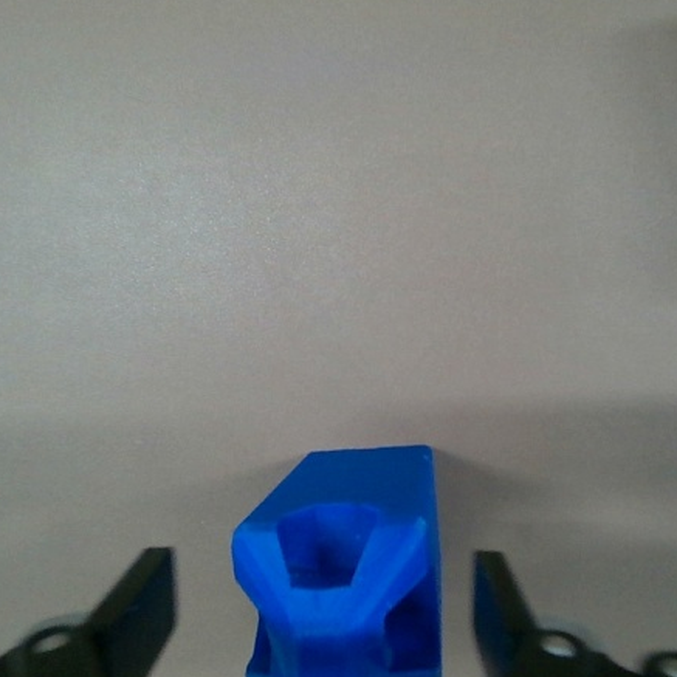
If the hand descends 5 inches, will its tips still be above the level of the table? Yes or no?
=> No.
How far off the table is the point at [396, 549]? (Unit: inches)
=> About 3 inches.
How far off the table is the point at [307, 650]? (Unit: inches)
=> About 4 inches.
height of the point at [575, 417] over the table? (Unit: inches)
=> About 0 inches.
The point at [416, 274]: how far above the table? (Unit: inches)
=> About 0 inches.
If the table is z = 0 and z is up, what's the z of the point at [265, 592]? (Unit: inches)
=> About 3 inches.
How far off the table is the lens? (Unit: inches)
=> About 8 inches.
